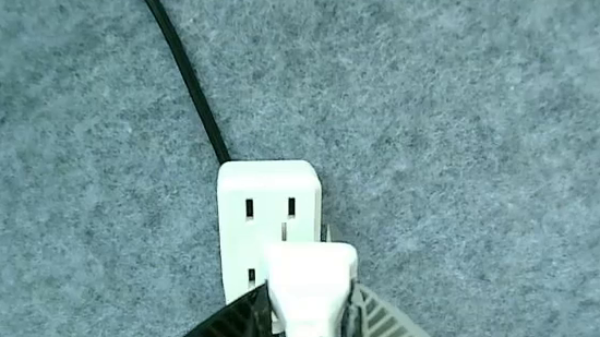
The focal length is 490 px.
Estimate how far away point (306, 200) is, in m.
0.142
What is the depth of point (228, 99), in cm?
15.5
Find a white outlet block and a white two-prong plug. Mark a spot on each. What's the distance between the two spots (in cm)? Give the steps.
White outlet block: at (266, 209), depth ≈ 14.3 cm
White two-prong plug: at (311, 296), depth ≈ 12.3 cm
Offset across the image ≈ 2.6 cm
Depth offset = 14.3 - 12.3 = 2.0 cm
Distance = √(offset across the image² + depth offset²) = √(2.6² + 2.0²) = 3.3 cm
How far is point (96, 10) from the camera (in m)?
0.150
